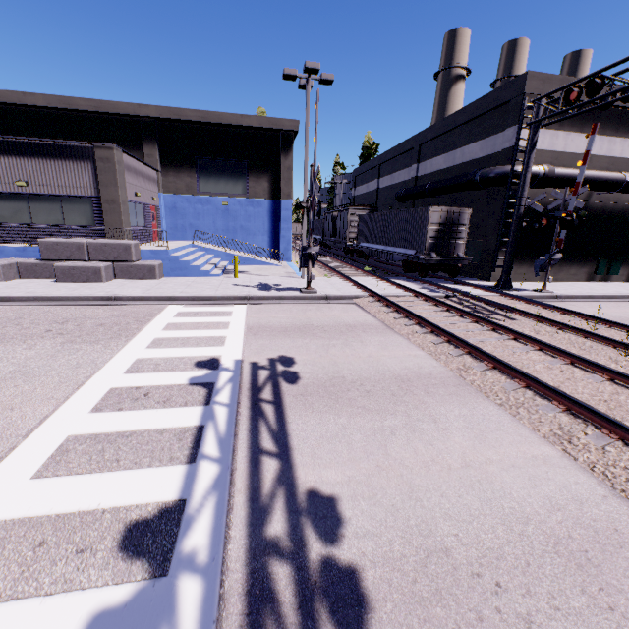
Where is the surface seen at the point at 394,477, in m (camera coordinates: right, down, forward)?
(1.02, 2.06, 3.99)

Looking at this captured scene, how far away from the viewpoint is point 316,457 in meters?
4.28

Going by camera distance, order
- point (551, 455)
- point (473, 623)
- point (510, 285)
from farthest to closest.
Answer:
point (510, 285)
point (551, 455)
point (473, 623)

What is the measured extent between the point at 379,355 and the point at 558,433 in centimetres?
380

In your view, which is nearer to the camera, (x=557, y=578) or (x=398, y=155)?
(x=557, y=578)

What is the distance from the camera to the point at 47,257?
14.5 meters

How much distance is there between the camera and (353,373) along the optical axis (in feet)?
22.3

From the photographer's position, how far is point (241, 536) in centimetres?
316

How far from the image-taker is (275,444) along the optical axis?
177 inches

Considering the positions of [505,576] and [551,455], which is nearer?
[505,576]

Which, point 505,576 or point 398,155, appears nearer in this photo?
point 505,576

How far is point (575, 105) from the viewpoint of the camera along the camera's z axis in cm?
1241

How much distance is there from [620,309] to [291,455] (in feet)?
57.2

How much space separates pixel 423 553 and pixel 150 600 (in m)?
2.45

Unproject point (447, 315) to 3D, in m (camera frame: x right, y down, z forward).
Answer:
(4.72, 0.05, 11.14)

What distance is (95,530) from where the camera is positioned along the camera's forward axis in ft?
10.4

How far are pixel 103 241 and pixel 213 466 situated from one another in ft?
48.5

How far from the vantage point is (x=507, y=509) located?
11.7 ft

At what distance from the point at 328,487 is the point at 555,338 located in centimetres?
925

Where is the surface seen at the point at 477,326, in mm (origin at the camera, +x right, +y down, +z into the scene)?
(5200, 393, 10055)

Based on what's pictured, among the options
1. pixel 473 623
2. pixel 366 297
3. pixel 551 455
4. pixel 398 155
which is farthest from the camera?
pixel 398 155

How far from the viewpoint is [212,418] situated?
506 centimetres

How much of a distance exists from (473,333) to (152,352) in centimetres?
880
